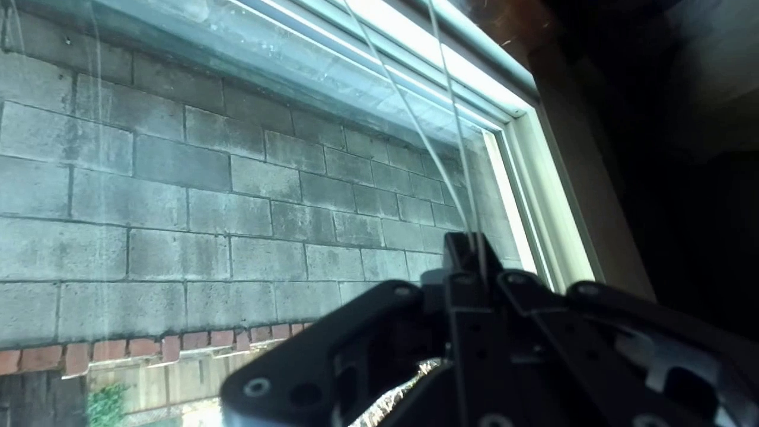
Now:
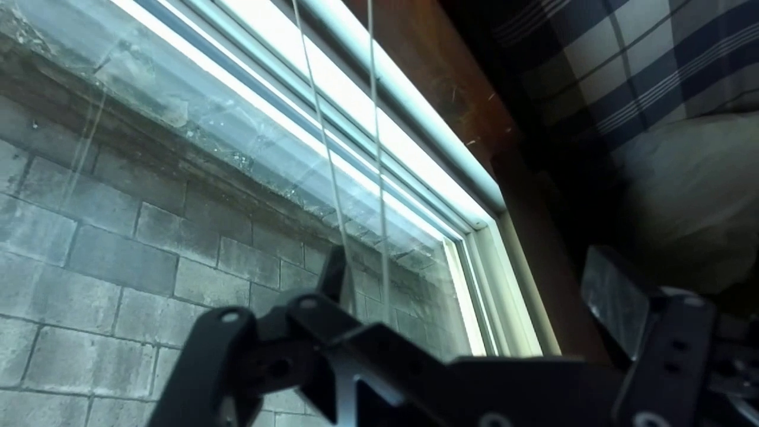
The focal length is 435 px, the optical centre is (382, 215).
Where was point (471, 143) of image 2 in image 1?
[506, 43]
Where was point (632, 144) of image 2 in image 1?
[690, 1]
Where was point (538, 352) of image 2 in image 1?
[575, 234]
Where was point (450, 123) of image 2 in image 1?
[484, 27]
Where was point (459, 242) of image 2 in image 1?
[497, 132]
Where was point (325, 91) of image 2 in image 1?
[355, 10]
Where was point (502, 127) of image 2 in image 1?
[539, 23]
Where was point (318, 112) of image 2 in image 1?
[350, 34]
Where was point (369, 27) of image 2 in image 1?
out of view
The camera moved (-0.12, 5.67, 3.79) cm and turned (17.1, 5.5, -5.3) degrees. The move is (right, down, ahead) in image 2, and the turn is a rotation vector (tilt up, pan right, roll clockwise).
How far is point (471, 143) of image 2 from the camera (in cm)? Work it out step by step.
Same point in image 1: (506, 43)
Lens distortion: small
Corrected for the turn = (506, 43) rotated by (-17.1, -5.5, 5.3) degrees = (464, 192)
Disparity in y = 192 − 143 = 49 px
Pixels from centre = 192 − 215 = -23 px
Depth = (focal length × move down − pixels from centre × move ahead) / disparity = (435 × 5.67 − (-23) × 3.79) / 49 = (2466.45 − (-87.17)) / 49 = 2553.62 / 49 = 52.1 cm
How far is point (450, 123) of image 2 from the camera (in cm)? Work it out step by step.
Same point in image 1: (484, 27)
Lens distortion: small
Corrected for the turn = (484, 27) rotated by (-17.1, -5.5, 5.3) degrees = (444, 176)
Disparity in y = 176 − 123 = 53 px
Pixels from centre = 176 − 215 = -39 px
Depth = (focal length × move down − pixels from centre × move ahead) / disparity = (435 × 5.67 − (-39) × 3.79) / 53 = (2466.45 − (-147.81)) / 53 = 2614.26 / 53 = 49.3 cm
